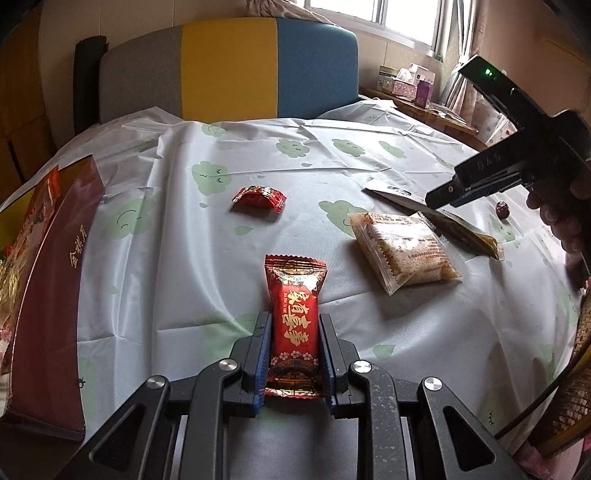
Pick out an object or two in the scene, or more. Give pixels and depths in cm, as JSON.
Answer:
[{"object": "cloud-print tablecloth", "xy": [254, 151], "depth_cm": 28.2}, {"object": "red packet", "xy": [293, 324], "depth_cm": 10.3}]

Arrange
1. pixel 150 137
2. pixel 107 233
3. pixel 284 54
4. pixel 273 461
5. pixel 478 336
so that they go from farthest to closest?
1. pixel 284 54
2. pixel 150 137
3. pixel 107 233
4. pixel 478 336
5. pixel 273 461

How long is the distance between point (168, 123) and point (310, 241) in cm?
68.9

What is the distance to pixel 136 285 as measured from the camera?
0.130 m

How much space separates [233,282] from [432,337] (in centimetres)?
12.5

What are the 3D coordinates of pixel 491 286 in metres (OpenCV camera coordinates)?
(0.169, 0.036, 0.151)

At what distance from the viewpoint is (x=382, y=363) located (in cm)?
10.6

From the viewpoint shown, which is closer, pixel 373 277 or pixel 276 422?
pixel 276 422

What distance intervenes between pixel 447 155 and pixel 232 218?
1.540ft

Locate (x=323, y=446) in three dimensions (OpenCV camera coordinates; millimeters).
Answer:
(13, 89, 73)

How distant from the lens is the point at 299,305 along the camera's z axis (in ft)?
0.362

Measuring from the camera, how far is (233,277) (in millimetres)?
138

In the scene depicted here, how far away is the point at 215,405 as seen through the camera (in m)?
0.052

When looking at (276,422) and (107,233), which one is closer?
(276,422)

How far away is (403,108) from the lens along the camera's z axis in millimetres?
852

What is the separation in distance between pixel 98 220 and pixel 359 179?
27.4 cm

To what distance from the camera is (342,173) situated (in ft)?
0.855

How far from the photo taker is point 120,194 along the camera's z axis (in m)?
0.197
